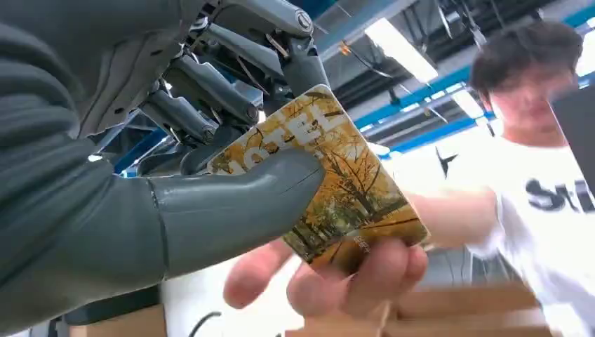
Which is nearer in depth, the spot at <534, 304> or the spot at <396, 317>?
spot at <534, 304>
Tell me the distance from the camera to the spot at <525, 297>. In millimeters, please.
173
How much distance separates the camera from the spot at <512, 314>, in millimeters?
172
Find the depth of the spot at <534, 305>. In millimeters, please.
171
